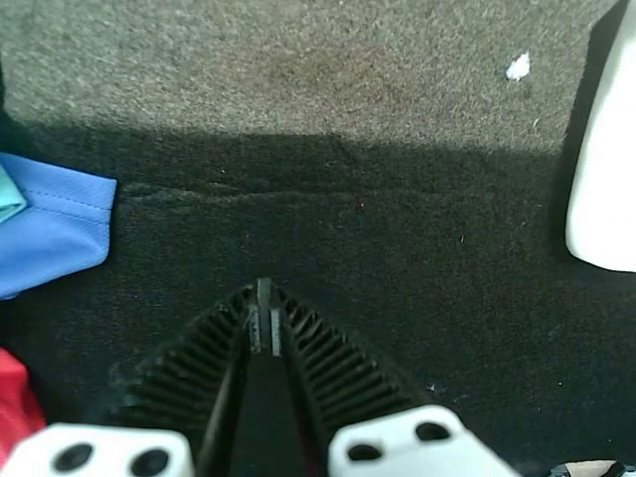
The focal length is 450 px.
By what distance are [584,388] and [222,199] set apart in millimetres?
216

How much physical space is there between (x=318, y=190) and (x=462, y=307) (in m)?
0.093

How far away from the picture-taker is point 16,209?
0.184 metres

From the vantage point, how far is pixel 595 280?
0.217m

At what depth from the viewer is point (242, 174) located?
194 millimetres

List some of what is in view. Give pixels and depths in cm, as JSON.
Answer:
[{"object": "blue shirt", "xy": [45, 233], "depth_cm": 19.1}, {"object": "white shirt", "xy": [605, 168], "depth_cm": 19.2}]

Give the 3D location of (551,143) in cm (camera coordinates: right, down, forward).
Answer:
(10.0, -4.0, 19.2)

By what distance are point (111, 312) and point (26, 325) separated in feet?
0.144

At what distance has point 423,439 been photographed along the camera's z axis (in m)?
0.080

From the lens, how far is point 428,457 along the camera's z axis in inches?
2.89

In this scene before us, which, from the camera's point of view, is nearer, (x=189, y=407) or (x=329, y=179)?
(x=189, y=407)

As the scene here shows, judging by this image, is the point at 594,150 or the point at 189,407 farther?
the point at 594,150

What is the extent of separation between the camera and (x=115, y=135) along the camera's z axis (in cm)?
18.8

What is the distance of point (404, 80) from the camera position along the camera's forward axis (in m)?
0.182

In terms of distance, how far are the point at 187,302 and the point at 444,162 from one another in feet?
0.448

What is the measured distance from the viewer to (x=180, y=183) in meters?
0.196

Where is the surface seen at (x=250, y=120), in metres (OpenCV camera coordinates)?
(-0.027, -0.048, 0.185)
